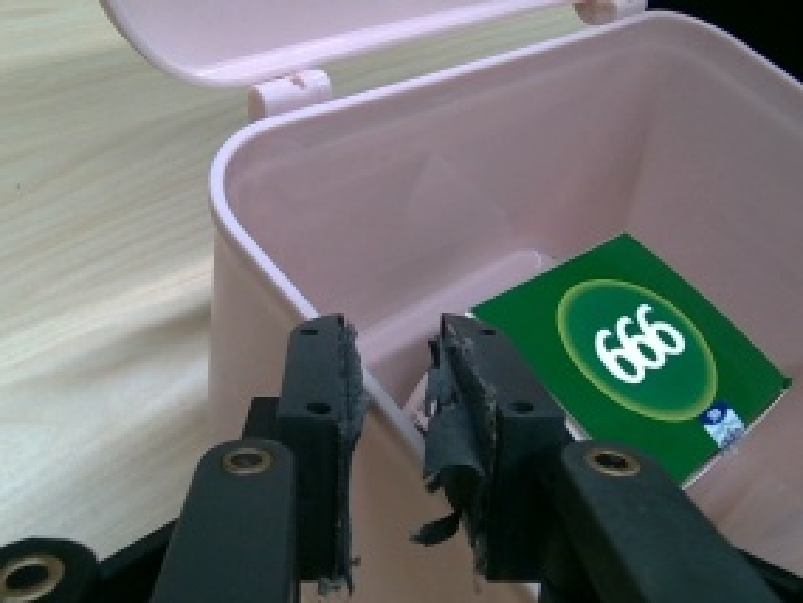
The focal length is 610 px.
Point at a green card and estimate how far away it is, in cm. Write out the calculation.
Pixel: (663, 381)
Opposite edges: (551, 271), (727, 446)
Span in pixels = √((727 - 551)² + (446 - 271)²) = 248 px
True span ≈ 7.3 cm
Depth = focal length · true span / span in pixels = 610 · 7.3 / 248 = 18.0 cm
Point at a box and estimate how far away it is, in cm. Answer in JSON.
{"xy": [409, 193], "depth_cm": 20.4}
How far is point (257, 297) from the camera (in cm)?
11.6
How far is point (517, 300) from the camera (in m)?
0.192
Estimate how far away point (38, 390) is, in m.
0.224
